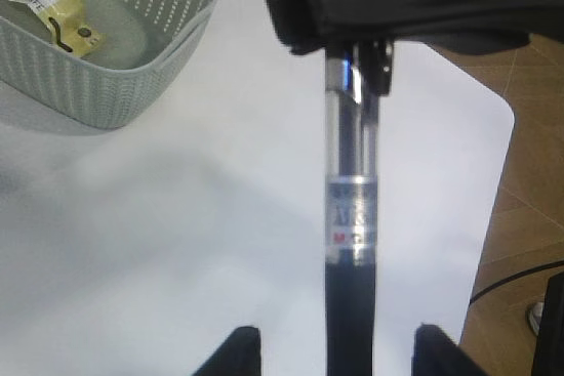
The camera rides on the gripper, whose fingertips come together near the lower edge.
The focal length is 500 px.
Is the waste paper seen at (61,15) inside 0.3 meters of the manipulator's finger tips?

No

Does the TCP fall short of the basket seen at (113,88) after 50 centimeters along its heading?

No

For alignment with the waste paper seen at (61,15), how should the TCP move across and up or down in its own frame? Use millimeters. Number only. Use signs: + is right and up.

-231, 87

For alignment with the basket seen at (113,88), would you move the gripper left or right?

left

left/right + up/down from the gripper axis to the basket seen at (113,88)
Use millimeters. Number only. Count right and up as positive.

-156, 37

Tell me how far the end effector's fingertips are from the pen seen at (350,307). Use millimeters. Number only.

25

